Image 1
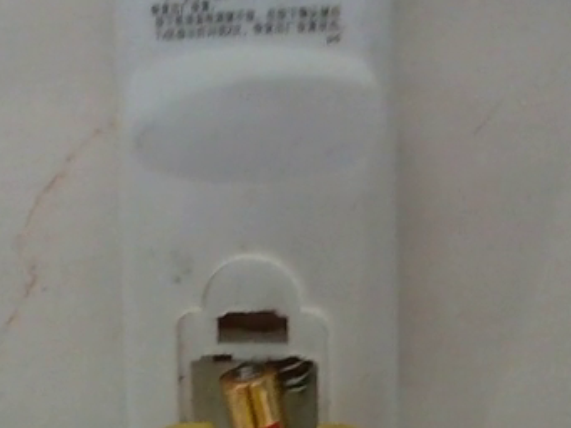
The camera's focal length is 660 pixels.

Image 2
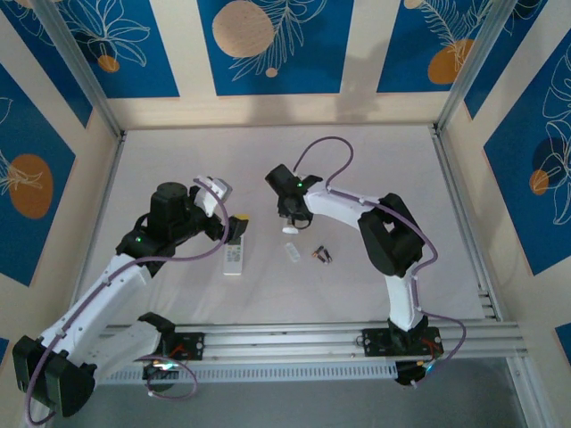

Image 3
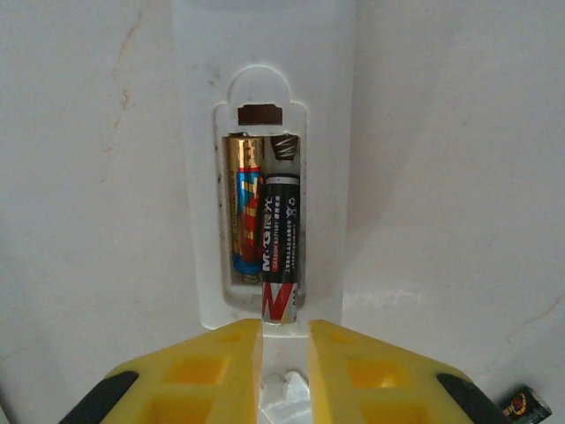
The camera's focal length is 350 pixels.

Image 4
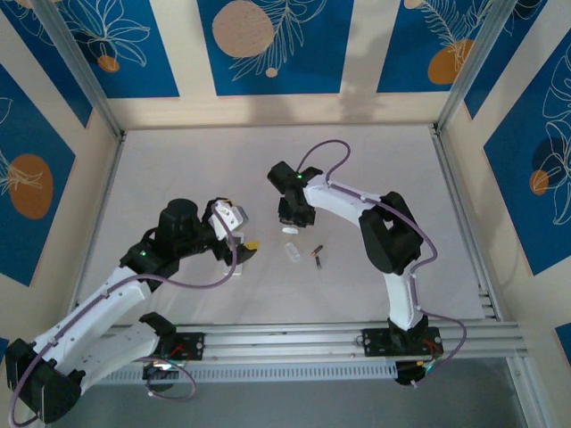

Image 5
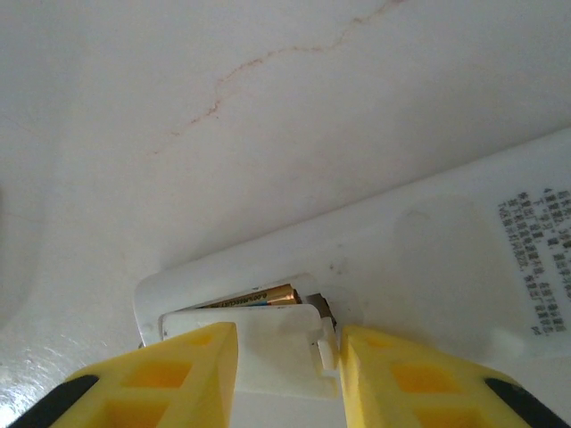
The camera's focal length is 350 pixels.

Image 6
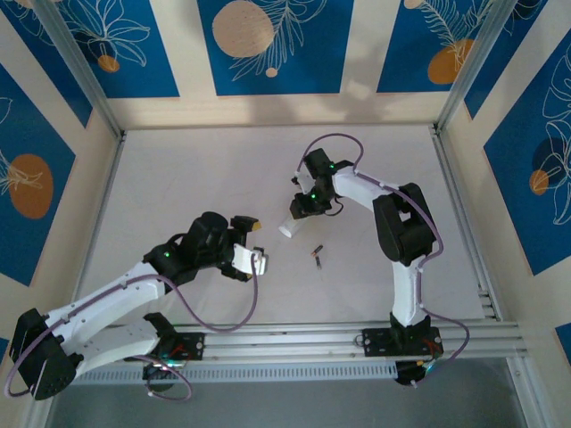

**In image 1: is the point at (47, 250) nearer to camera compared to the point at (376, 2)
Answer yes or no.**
no

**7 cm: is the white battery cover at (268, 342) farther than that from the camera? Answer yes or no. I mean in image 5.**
yes

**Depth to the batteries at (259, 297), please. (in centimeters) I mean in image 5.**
about 10.1 cm

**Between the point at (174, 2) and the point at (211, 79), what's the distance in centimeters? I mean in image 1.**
about 1.4 cm

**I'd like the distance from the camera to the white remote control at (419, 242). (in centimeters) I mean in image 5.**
about 8.3 cm

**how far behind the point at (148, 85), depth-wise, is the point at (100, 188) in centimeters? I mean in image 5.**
about 2.1 cm

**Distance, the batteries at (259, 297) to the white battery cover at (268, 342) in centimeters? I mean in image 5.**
about 1.3 cm

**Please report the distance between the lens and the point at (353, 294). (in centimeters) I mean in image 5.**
about 9.2 cm

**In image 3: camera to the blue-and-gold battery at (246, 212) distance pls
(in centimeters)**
about 10.0 cm

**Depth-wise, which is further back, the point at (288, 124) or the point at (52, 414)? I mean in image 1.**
the point at (52, 414)

